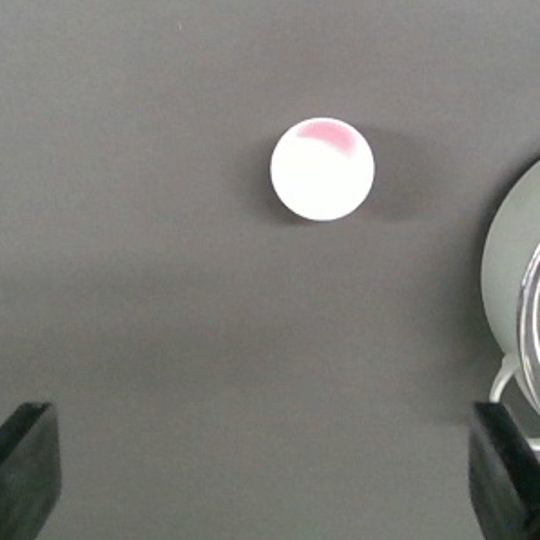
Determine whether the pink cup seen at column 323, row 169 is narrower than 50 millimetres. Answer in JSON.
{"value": false}

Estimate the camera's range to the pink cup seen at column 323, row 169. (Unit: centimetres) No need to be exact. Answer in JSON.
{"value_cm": 53}

